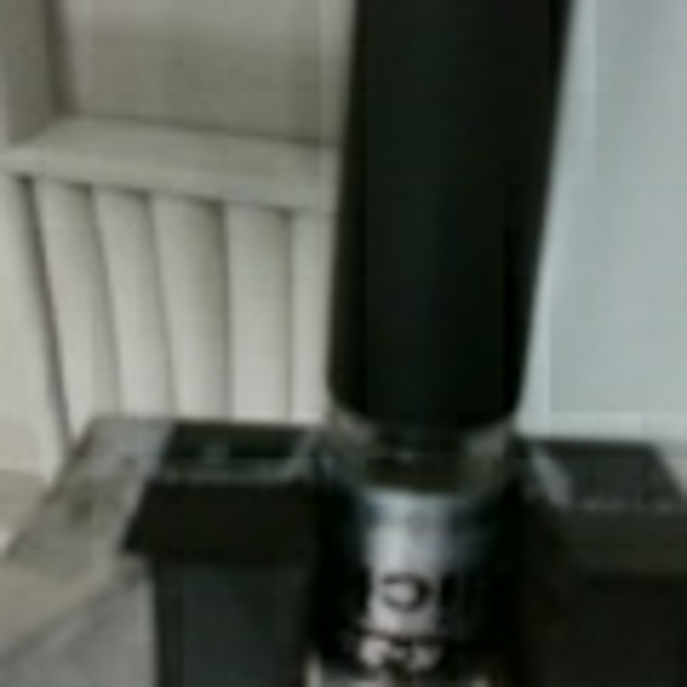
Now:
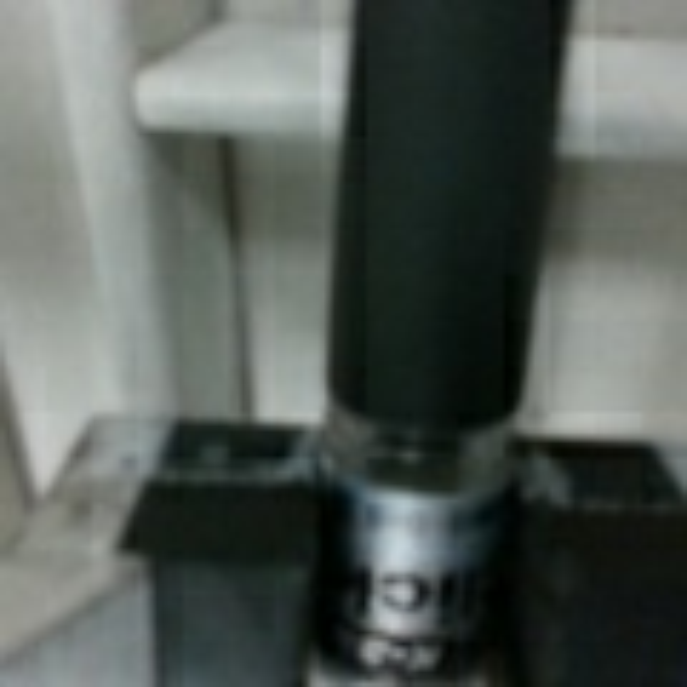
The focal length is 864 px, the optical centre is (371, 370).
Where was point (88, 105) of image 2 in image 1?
out of view
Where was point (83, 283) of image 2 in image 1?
out of view
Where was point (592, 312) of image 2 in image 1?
out of view
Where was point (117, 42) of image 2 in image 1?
out of view
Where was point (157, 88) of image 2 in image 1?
out of view
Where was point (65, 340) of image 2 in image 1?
out of view
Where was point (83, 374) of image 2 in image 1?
out of view
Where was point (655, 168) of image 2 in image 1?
out of view
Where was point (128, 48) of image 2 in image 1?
out of view
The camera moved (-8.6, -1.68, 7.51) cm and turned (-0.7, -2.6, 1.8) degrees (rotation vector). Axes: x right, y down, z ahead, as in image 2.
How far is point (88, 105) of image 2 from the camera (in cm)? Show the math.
In image 1: out of view, so can't triangulate
Depth ≈ 6.5 cm
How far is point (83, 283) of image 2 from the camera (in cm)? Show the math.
In image 1: out of view, so can't triangulate
Depth ≈ 9.5 cm
